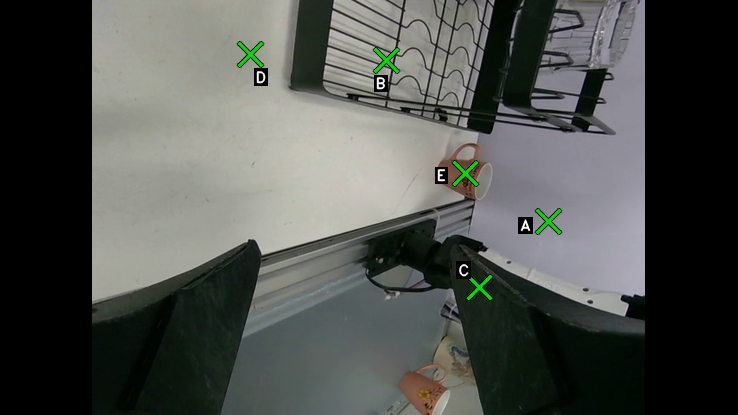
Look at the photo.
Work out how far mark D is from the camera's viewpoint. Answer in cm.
about 31.7 cm

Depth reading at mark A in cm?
about 72.9 cm

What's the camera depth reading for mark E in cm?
about 60.4 cm

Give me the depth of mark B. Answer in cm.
about 43.5 cm

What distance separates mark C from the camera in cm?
about 11.1 cm

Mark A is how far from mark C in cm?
about 71.3 cm

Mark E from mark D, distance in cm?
about 41.3 cm

